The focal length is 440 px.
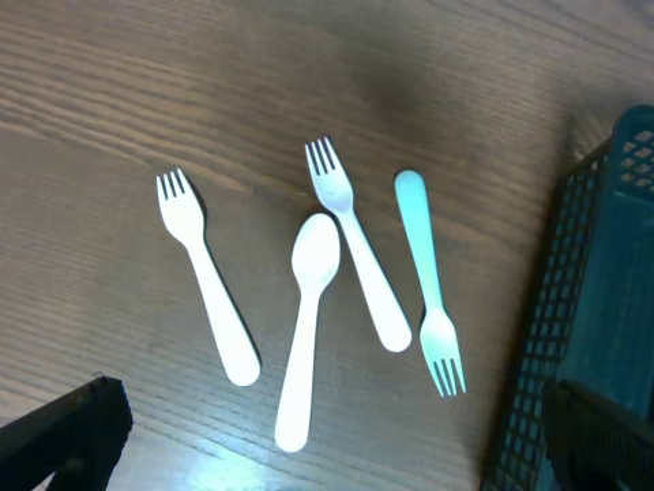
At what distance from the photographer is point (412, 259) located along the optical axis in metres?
0.322

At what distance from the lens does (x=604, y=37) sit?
36.4cm

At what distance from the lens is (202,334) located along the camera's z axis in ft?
0.996

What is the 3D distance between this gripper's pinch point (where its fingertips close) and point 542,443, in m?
0.196

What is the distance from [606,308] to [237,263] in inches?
10.67

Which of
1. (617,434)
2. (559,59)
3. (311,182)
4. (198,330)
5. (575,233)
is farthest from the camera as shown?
(559,59)

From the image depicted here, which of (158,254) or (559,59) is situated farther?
(559,59)

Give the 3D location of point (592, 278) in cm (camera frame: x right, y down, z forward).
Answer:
(14.6, 1.8, 24.2)

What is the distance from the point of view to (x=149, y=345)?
0.300 m

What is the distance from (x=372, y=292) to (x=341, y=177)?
0.086 metres

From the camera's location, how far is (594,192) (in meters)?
0.263

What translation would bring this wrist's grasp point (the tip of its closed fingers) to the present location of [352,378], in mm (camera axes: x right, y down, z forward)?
(18, 58, 210)

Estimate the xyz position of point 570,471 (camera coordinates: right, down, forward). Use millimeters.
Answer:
(46, 42, 82)

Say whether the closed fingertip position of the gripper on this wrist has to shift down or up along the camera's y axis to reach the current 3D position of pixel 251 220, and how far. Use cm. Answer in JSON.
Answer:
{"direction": "up", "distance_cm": 5.2}

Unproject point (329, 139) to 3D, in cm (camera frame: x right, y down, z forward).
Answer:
(0.1, -7.9, 33.2)

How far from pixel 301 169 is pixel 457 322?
158 mm

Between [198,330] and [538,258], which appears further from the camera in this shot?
[538,258]

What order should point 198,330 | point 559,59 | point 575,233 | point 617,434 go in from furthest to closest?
point 559,59
point 198,330
point 575,233
point 617,434

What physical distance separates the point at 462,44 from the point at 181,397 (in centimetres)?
33.9

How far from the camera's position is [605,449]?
7.2 cm

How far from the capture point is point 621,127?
25.6cm

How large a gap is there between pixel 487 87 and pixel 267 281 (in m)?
0.229

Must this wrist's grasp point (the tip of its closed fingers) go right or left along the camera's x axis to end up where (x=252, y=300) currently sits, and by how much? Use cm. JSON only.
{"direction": "left", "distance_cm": 5.1}

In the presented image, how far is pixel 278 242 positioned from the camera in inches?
12.49

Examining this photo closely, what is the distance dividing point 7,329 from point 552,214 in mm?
393

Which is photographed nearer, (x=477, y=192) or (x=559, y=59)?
(x=477, y=192)

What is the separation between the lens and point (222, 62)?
0.336 m
